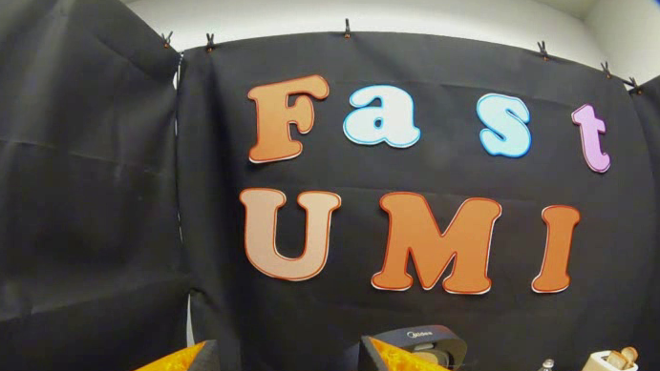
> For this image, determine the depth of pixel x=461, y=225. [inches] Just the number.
33.5
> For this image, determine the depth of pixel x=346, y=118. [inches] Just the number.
37.9
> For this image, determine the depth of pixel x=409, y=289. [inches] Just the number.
33.3
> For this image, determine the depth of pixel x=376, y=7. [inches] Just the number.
41.9
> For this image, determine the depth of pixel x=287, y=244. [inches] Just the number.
37.0
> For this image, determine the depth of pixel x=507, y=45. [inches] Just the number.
37.4
